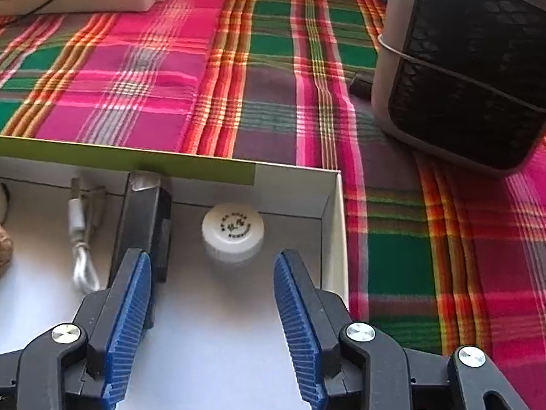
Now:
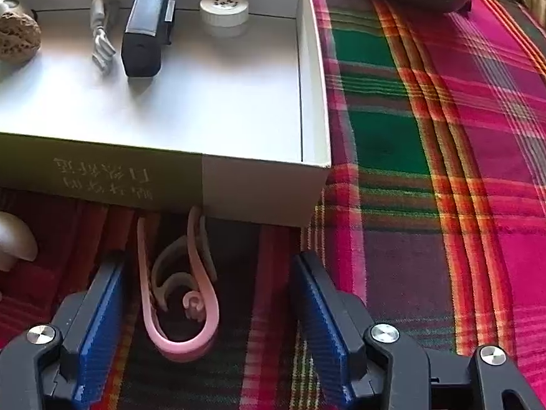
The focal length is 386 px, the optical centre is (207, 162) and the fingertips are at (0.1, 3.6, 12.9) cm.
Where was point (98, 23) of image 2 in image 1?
[78, 237]
